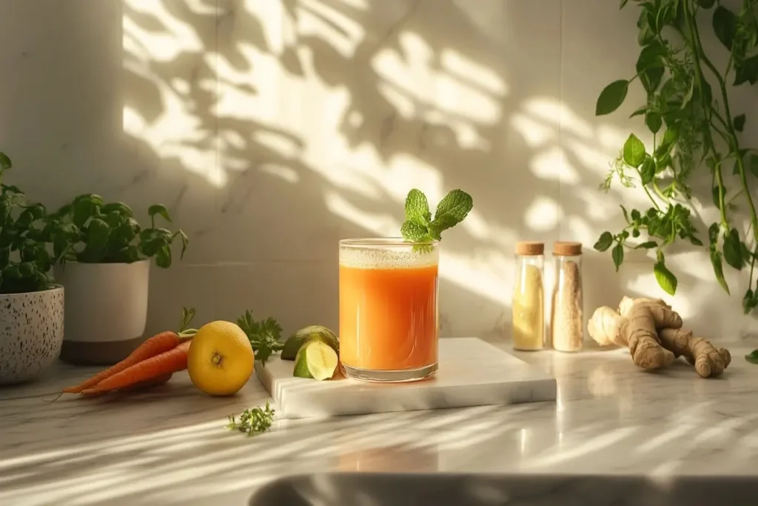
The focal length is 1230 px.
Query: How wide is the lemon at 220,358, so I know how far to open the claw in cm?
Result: roughly 5.7 cm
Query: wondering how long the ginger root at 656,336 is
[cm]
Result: roughly 12.8 cm
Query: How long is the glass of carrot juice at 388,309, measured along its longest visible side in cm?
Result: roughly 11.0 cm
